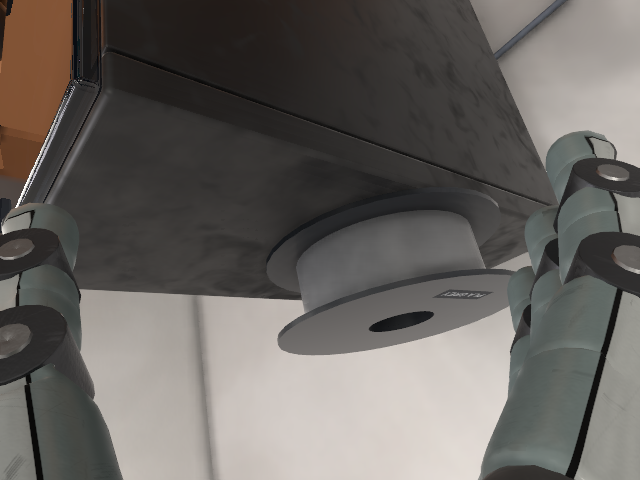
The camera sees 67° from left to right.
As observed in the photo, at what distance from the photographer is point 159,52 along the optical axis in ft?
0.731

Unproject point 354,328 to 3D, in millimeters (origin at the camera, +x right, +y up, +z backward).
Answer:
(27, -69, -377)

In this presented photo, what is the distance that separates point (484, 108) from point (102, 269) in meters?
0.367

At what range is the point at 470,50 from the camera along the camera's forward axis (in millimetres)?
517

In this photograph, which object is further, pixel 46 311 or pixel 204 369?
pixel 204 369

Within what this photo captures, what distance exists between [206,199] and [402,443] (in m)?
0.529

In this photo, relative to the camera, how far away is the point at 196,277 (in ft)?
1.288

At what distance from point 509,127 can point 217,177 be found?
0.342 meters

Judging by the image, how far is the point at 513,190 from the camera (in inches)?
16.65

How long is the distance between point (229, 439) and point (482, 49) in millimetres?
871

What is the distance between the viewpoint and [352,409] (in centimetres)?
75.5

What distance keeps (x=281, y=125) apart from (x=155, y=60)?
0.069 m

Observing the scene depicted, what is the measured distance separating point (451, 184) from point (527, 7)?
395 millimetres

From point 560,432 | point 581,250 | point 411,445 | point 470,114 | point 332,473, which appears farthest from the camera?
point 332,473

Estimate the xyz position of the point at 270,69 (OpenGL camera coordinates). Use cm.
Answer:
(-2.8, 9.6, -27.2)

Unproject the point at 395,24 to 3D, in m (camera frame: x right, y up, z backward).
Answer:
(0.065, 0.185, -0.416)

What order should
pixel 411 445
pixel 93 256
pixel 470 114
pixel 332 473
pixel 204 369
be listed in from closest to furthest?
pixel 93 256
pixel 470 114
pixel 411 445
pixel 332 473
pixel 204 369

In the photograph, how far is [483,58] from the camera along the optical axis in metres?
0.533

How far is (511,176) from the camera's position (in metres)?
0.434

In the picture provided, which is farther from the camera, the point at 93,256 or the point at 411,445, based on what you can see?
the point at 411,445

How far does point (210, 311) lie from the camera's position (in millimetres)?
1144

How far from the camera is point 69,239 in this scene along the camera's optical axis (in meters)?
0.113

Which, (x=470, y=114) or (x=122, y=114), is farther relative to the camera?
(x=470, y=114)
